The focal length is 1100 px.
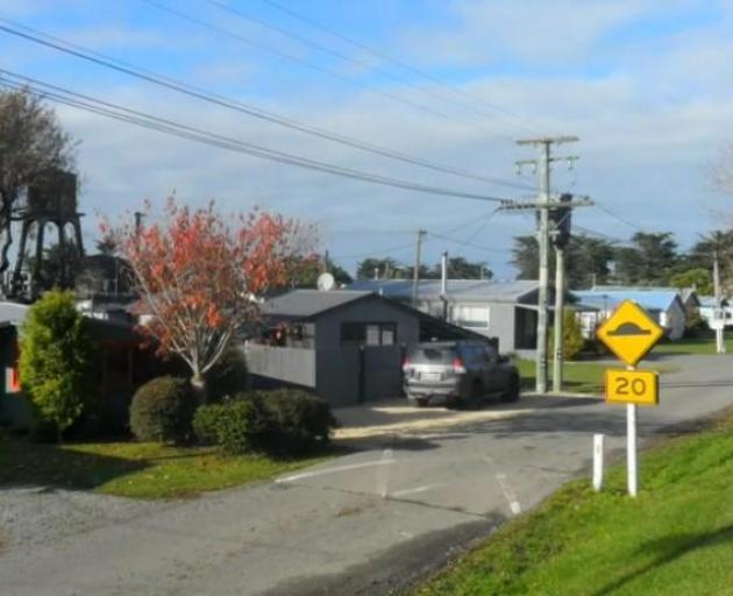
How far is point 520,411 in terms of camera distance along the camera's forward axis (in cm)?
2622

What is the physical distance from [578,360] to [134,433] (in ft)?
123

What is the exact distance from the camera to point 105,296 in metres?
35.8

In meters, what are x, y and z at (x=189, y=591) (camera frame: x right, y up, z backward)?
(-1.43, -2.37, -8.89)

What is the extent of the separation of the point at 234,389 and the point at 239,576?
11.6m

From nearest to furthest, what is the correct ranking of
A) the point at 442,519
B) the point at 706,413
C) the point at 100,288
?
the point at 442,519 < the point at 706,413 < the point at 100,288

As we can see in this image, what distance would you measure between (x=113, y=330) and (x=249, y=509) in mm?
9023

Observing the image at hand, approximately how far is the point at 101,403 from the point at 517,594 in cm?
1218

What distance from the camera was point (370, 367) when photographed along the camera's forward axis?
2847cm

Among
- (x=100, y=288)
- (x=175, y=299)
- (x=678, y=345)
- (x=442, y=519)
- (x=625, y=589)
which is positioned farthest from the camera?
(x=678, y=345)

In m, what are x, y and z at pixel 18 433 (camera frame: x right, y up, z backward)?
(-6.37, -2.48, -20.12)

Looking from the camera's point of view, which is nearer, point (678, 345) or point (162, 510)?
point (162, 510)

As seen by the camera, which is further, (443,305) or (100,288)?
(443,305)

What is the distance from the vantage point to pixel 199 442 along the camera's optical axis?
1802 cm

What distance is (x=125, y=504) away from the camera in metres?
12.8

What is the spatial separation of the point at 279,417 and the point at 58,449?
3.73m

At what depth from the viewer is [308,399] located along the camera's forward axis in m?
17.2

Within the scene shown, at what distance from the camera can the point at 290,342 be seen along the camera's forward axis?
29438 millimetres

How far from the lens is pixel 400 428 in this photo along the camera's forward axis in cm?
2192

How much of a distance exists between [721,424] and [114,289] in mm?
23183

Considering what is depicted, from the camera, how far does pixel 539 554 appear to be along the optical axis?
1048 cm

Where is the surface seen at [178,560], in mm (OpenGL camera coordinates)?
(-1709, -2386, -10008)

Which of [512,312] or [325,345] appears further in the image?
[512,312]
